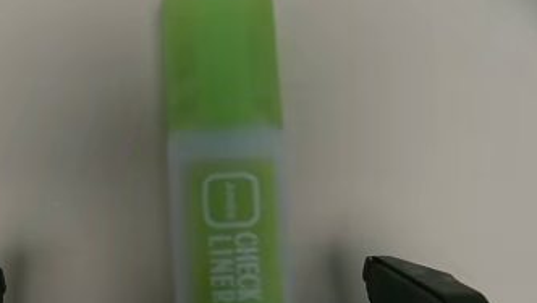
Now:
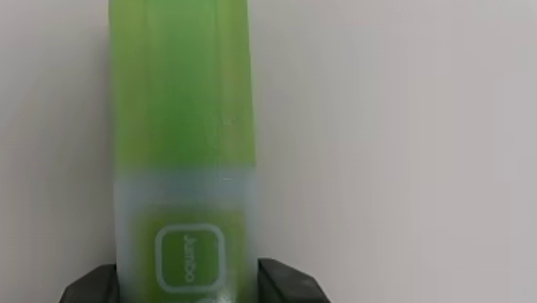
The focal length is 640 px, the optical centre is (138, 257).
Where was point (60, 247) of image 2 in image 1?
[112, 295]
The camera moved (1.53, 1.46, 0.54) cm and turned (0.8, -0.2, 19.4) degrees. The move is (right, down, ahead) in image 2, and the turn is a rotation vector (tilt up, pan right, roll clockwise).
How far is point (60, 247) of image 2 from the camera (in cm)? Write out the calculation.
In image 1: (112, 295)
Lens distortion: small
Corrected for the turn = (112, 295) rotated by (-0.8, 0.2, -19.4) degrees = (130, 310)
Disparity in x = 130 - 60 = 70 px
Pixels from centre = 130 - 138 = -8 px
Depth = (focal length × move right - pixels from centre × move ahead) / disparity = (640 × 1.53 - (-8) × 0.54) / 70 = (979.2 - (-4.32)) / 70 = 983.52 / 70 = 14.1 cm
